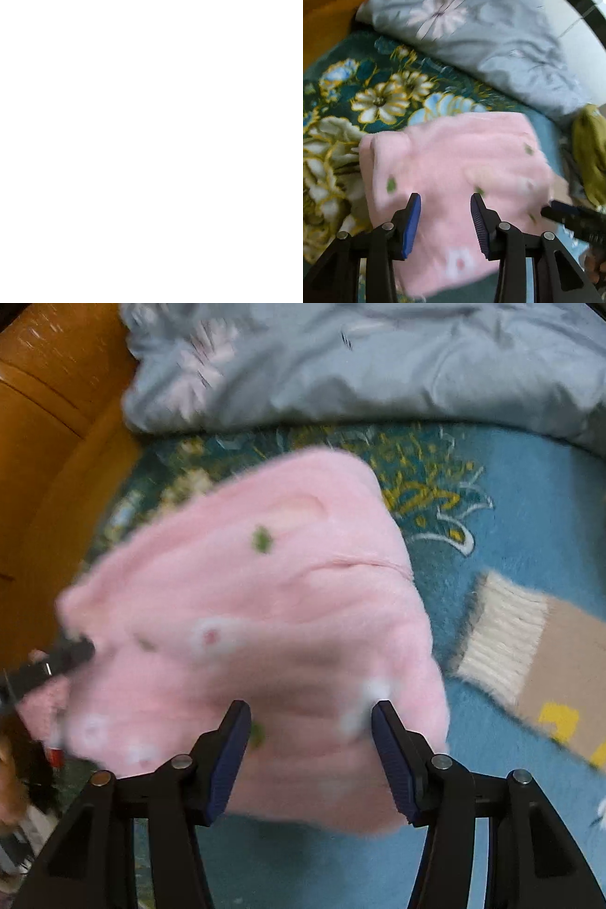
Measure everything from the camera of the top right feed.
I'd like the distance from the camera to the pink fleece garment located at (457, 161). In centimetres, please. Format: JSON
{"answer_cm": 17.1}
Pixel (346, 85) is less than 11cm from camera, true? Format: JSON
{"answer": false}
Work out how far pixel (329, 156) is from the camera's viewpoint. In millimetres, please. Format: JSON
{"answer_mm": 146}
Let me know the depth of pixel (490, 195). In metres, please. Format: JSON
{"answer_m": 0.166}
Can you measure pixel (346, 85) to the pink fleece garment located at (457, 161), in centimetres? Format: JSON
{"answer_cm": 21.8}
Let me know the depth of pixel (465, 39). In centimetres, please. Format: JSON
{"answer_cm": 26.3}
